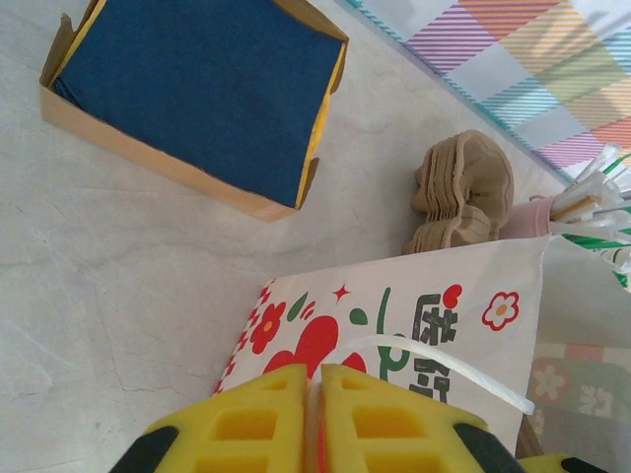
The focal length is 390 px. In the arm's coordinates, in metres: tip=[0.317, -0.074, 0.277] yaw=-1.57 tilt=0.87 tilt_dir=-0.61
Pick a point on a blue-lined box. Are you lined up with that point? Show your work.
Blue-lined box: at (198, 89)
Where the gripper would land if it went straight down: (124, 344)
Offset right in the picture ≈ 0.031 m
Offset up in the picture ≈ 0.210 m
Picture right, in the arm's axes = (cos(yaw), sin(yaw)) = (cos(-1.57), sin(-1.57)) = (0.001, -1.000)
Picture up, in the arm's axes = (-sin(yaw), cos(yaw)) = (1.000, 0.001)
Move = offset right · picture right + offset up · picture up = 0.031 · (0.001, -1.000) + 0.210 · (1.000, 0.001) = (0.210, -0.031) m
Target = tip + move = (0.317, -0.074) + (0.210, -0.031) = (0.527, -0.105) m
Length of the move = √(0.210² + (-0.031)²) = 0.212 m
Lined up (within 0.02 m)? 0.212 ≥ 0.02, so no
